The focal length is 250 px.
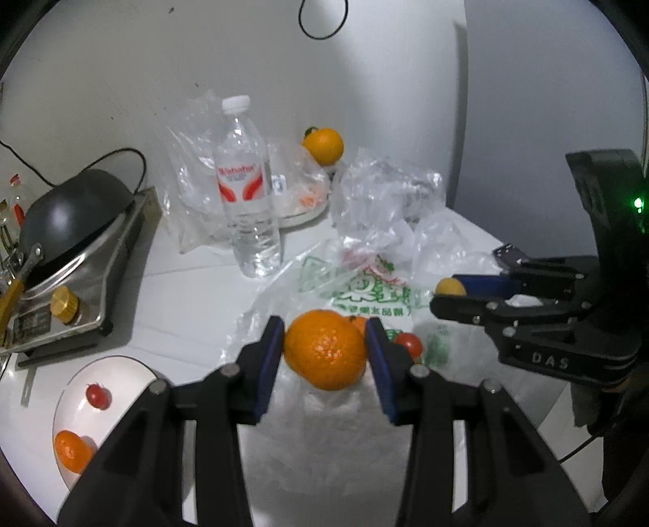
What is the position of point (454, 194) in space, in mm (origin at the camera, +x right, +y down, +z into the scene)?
(545, -280, 900)

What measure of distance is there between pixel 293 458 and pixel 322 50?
751 millimetres

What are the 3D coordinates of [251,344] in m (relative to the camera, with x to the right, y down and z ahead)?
(-0.029, 0.033, 0.094)

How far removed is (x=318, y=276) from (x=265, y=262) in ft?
0.27

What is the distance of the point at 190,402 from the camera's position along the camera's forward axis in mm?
64

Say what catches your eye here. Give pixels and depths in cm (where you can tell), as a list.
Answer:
- small tomato (98, 395)
- table (182, 300): 28.9 cm
- stove (106, 279)
- plastic bag (357, 292): 29.7 cm

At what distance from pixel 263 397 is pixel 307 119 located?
0.63 metres

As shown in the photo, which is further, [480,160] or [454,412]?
[480,160]

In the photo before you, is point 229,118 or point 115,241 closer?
point 229,118

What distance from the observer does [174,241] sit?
0.41 meters

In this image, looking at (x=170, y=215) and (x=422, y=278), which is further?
(x=170, y=215)

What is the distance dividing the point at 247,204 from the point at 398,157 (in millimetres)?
621

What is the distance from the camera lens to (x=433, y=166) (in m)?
0.79

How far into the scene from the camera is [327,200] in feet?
1.41

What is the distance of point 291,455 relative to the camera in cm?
14.7

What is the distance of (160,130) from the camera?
42.9 centimetres

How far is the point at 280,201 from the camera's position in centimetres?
38.8

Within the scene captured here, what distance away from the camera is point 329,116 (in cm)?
57.2
